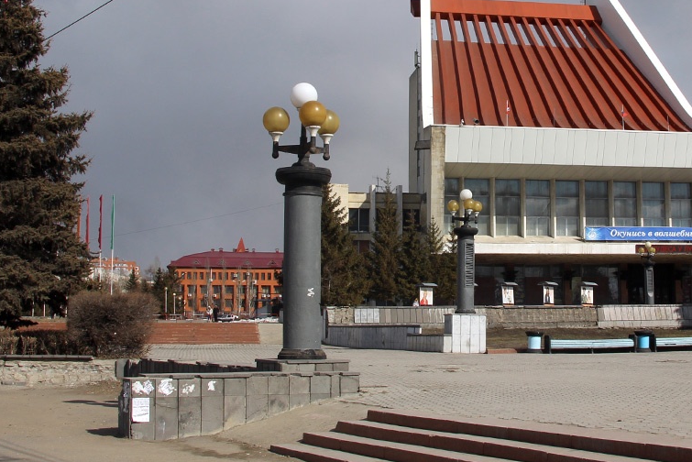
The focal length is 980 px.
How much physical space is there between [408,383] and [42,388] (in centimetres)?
734

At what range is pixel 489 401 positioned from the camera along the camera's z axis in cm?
1124

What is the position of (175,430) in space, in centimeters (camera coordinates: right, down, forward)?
(-182, 214, 1105)

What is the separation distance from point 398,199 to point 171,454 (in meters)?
58.1

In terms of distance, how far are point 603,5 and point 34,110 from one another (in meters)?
52.2

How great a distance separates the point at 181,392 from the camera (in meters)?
11.1

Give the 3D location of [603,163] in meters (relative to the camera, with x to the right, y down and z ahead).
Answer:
(13.85, -3.60, 51.38)

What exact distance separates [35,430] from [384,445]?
4.91 metres

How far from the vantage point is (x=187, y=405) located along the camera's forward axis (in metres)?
11.1

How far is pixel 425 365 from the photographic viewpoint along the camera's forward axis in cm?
1846

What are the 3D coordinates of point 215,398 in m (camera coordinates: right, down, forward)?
(-1.43, 1.85, 11.30)

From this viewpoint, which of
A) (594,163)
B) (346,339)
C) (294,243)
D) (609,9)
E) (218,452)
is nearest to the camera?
(218,452)

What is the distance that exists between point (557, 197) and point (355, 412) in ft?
147

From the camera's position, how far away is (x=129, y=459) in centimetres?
977

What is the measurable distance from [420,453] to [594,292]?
4933 centimetres

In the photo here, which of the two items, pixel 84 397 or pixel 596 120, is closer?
pixel 84 397

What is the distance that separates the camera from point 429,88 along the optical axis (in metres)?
54.4

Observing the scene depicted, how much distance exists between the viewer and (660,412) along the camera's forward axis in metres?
9.44

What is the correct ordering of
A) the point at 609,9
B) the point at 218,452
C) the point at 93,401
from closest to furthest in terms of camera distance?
the point at 218,452, the point at 93,401, the point at 609,9

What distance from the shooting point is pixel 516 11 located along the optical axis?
65434mm

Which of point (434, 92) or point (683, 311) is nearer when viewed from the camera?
point (683, 311)

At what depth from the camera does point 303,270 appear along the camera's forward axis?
1217cm

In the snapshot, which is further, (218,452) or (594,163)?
(594,163)
